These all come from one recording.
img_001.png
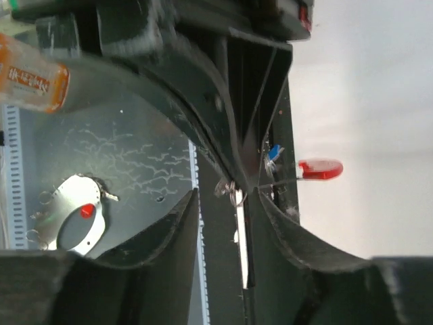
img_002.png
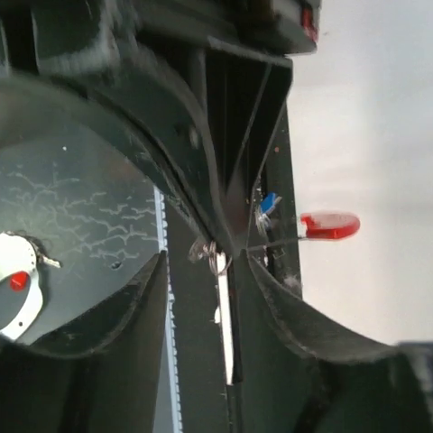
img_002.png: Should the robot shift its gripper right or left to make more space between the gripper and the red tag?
right
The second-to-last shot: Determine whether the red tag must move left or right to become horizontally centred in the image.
right
